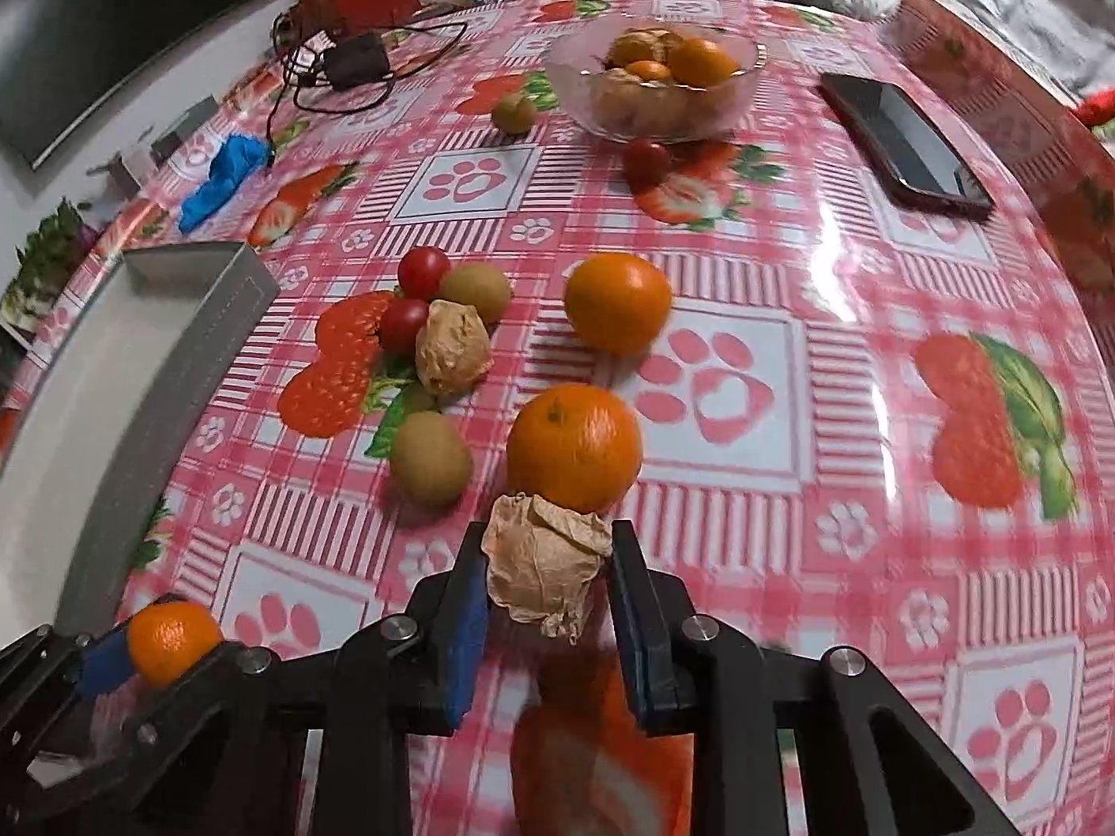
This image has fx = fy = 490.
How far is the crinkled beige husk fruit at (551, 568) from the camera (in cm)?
11.0
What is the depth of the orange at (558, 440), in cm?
12.8
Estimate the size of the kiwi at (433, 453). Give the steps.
Actual size ~ 2.6 cm
Opposite edges: (409, 497), (452, 422)
Size in pixels = sqrt((452 - 409)**2 + (497 - 422)**2) = 86 px
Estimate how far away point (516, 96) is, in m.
0.239
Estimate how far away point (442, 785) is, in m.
0.105
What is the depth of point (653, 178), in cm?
20.9
